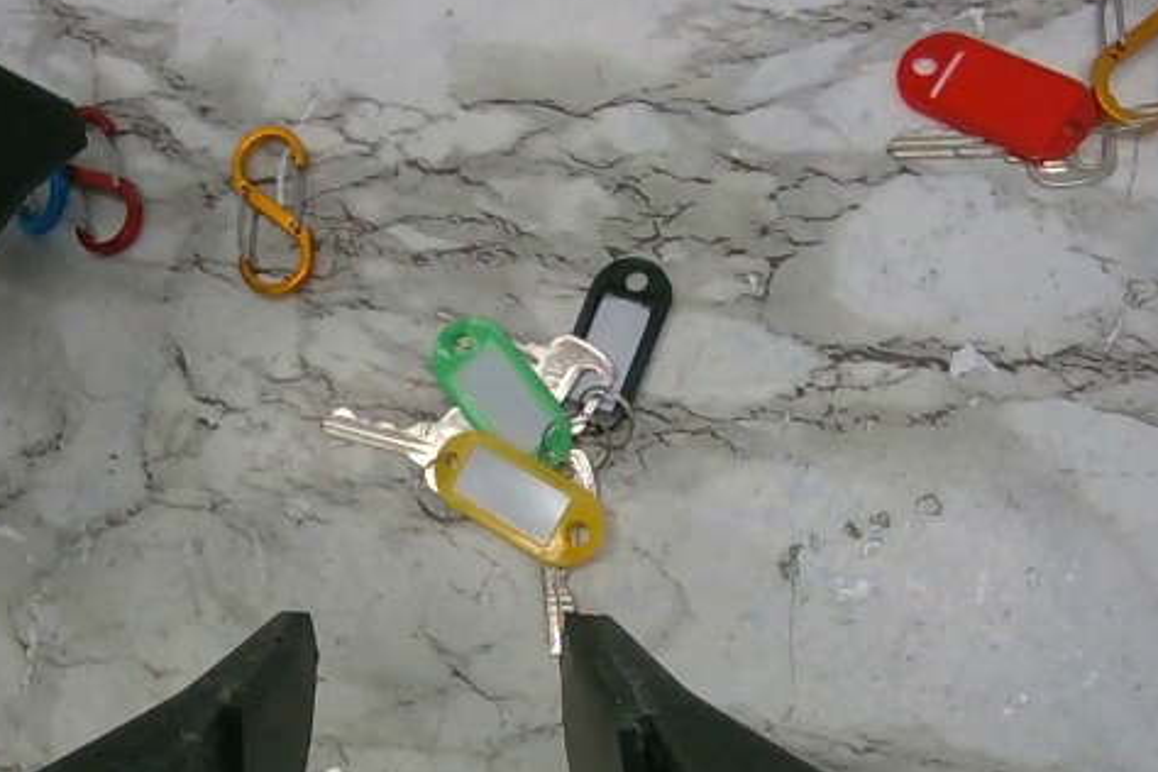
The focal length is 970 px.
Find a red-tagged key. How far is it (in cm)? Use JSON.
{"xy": [973, 86], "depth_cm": 24.1}
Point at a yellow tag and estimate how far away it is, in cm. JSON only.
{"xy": [494, 484], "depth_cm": 25.2}
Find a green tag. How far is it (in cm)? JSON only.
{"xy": [484, 372], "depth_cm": 25.7}
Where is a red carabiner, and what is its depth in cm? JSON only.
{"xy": [94, 179], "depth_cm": 28.8}
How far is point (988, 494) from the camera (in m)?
0.23
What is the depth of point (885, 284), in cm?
24.2
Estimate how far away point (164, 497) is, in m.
0.28
